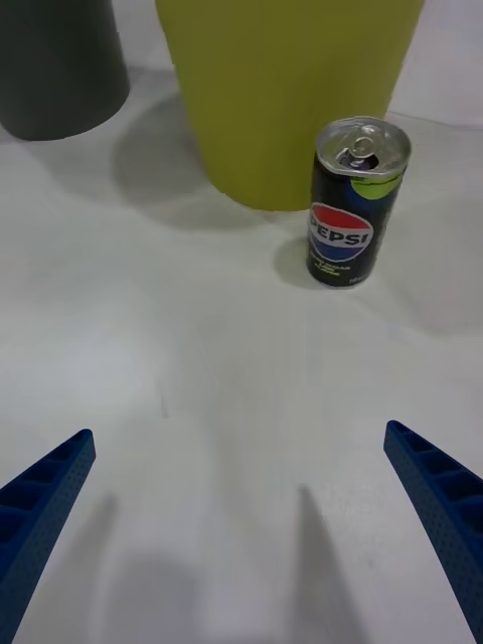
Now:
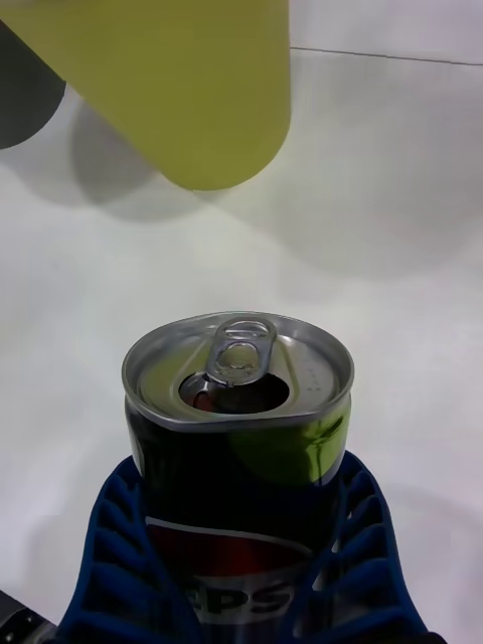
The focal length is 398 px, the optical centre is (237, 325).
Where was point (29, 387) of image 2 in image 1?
out of view
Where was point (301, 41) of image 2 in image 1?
hidden
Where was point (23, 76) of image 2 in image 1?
[89, 69]
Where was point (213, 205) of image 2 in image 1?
[274, 223]
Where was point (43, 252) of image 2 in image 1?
[51, 240]
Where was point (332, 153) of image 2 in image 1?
[414, 194]
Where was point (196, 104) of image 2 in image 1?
[317, 61]
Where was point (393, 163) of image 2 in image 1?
out of view
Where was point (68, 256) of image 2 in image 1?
[82, 248]
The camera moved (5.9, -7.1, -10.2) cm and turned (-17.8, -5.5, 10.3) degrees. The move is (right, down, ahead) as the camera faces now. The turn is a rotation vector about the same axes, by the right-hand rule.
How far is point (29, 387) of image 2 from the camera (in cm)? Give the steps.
In image 1: out of view, so can't triangulate
Estimated depth: about 39.6 cm
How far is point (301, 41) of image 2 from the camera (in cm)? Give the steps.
In image 1: hidden, so can't triangulate
Estimated depth: about 39.9 cm
